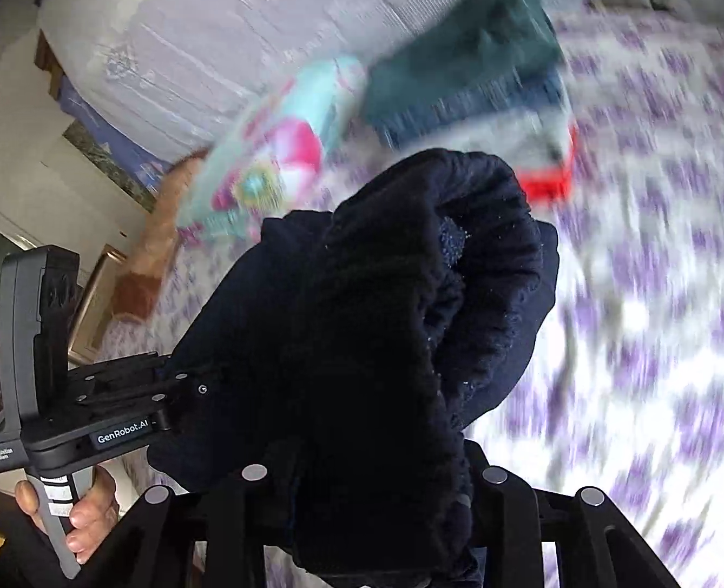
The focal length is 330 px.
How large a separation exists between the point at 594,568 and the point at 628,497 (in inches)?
8.80

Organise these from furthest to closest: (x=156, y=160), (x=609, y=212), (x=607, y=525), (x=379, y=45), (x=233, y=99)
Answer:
1. (x=156, y=160)
2. (x=233, y=99)
3. (x=379, y=45)
4. (x=609, y=212)
5. (x=607, y=525)

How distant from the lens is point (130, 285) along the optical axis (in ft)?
2.540

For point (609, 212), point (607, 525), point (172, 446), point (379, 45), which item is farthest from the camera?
point (379, 45)

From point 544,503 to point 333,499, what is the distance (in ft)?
0.181

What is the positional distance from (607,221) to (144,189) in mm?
1832

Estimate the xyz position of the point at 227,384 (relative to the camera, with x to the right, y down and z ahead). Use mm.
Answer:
(-84, 55, 190)

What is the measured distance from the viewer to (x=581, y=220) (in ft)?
0.941

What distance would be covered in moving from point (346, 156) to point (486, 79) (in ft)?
1.147

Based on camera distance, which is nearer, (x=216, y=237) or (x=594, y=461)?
(x=594, y=461)

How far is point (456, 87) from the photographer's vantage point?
0.284 meters

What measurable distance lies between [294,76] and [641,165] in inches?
27.65

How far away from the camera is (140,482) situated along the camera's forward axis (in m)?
0.483

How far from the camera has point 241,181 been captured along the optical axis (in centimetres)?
51.0

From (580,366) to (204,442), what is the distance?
28.9 cm

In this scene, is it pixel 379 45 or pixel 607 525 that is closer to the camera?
pixel 607 525

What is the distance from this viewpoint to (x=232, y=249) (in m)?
0.629

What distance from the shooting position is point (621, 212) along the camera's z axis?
0.864 feet

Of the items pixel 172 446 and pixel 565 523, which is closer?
pixel 565 523

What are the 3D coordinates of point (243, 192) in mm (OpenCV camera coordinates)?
(-192, -168, 502)

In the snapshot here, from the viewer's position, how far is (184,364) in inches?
7.94

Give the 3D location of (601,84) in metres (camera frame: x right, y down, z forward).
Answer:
(0.318, -0.300, 0.297)

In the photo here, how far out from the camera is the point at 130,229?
4.911 feet
